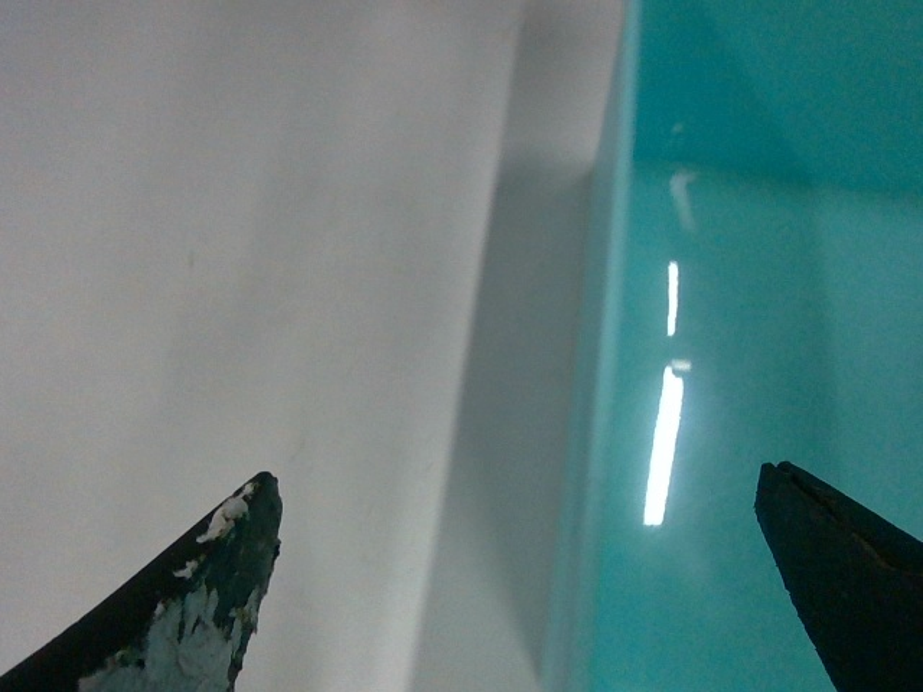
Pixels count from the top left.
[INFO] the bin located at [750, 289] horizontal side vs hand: right
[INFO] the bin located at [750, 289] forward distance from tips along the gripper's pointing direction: 13.4 centimetres
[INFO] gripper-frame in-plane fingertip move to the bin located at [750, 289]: right: 10.1 centimetres / down: 2.0 centimetres
